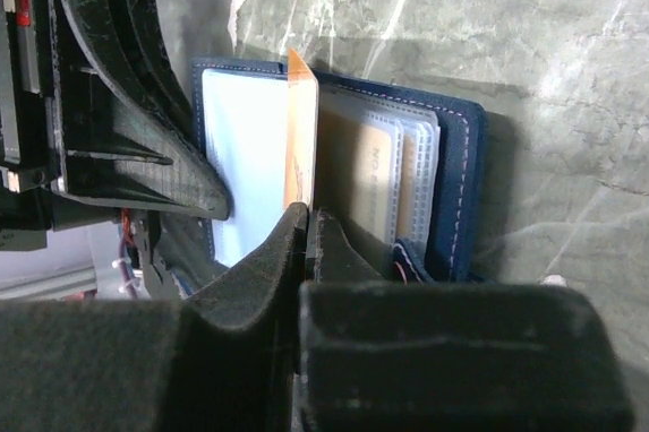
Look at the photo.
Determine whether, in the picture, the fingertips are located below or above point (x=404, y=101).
below
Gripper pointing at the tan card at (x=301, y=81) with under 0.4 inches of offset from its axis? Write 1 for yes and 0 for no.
0
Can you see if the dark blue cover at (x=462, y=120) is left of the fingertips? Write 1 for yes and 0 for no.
0
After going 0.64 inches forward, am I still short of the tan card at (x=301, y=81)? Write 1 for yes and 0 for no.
1
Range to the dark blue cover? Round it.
5 inches
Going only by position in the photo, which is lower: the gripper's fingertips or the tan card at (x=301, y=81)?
the gripper's fingertips
